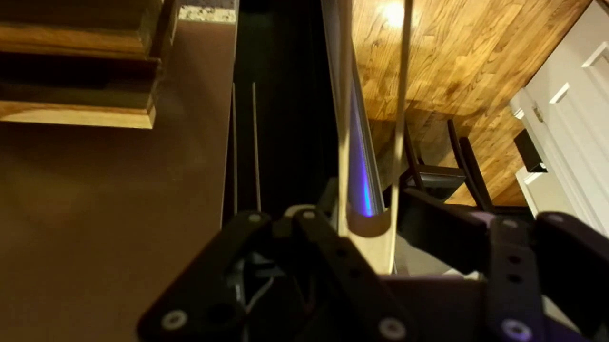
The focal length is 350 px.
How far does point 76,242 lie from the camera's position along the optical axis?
0.289 metres

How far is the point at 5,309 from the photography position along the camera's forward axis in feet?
0.837

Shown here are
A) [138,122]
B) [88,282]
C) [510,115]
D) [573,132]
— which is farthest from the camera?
[510,115]

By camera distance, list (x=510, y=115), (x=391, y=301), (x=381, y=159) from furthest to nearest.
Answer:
(x=381, y=159), (x=510, y=115), (x=391, y=301)

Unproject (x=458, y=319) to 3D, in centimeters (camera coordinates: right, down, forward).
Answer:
(3.5, 3.4, 8.1)

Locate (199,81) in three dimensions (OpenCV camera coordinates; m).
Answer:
(-0.127, -0.106, 0.413)

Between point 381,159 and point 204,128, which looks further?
point 381,159

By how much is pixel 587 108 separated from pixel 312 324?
7.207ft

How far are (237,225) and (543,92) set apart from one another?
2.446m

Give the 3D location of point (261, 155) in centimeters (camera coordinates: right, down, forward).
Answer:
(-5.0, -1.8, 39.1)

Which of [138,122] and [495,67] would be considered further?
[495,67]

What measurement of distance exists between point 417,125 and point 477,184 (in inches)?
23.50

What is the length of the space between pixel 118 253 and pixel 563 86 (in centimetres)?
230.5

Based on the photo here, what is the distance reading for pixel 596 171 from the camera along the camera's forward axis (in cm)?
167.8

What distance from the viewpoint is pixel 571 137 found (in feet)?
6.010

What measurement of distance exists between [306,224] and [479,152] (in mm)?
3149

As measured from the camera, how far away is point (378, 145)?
2.766m

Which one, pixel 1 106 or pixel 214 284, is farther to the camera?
pixel 1 106

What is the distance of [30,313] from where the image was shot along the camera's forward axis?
0.257m

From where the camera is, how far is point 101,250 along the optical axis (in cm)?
29.0

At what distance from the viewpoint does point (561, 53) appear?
192.2 centimetres

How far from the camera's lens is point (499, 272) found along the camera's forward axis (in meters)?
0.087

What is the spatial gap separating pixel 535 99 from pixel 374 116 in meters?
0.966
